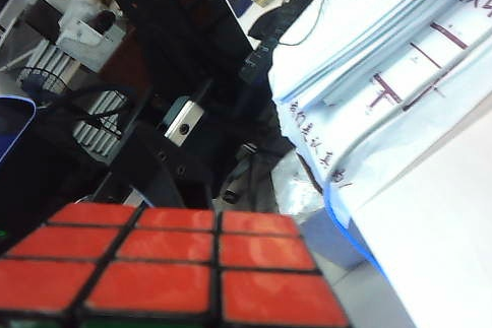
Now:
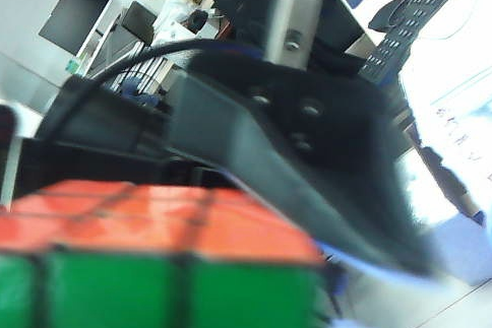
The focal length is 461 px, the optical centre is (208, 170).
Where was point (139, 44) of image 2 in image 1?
[44, 41]
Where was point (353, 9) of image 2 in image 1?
[238, 18]
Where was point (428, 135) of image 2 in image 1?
[286, 127]
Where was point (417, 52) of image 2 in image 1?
[276, 55]
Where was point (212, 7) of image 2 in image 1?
[119, 9]
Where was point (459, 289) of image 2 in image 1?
[337, 272]
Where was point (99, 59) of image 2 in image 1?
[0, 55]
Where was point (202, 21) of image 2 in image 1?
[109, 23]
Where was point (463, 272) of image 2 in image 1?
[337, 257]
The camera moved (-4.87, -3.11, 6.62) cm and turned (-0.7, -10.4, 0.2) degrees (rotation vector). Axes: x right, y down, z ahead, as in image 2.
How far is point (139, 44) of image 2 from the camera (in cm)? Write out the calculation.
Same point in image 1: (44, 41)
Lens distortion: small
Without the rotation = (44, 41) rotated by (0.7, 10.4, -0.2) degrees = (133, 41)
Parallax in x = 133 - 139 = -6 px, too small to triangulate
Estimated depth ~ 300.7 cm
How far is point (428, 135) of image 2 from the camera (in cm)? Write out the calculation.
Same point in image 1: (286, 127)
Lens distortion: small
Without the rotation = (286, 127) rotated by (0.7, 10.4, -0.2) degrees = (376, 119)
Parallax in x = 376 - 428 = -52 px
Pixels from centre = 376 - 208 = 168 px
Depth = (focal length * move right - pixels from centre * move ahead) / parallax = (461 * (-4.87) - 168 * 6.62) / (-52) = (-2245.07 - 1112.16) / (-52) = -3357.23 / (-52) = 64.6 cm
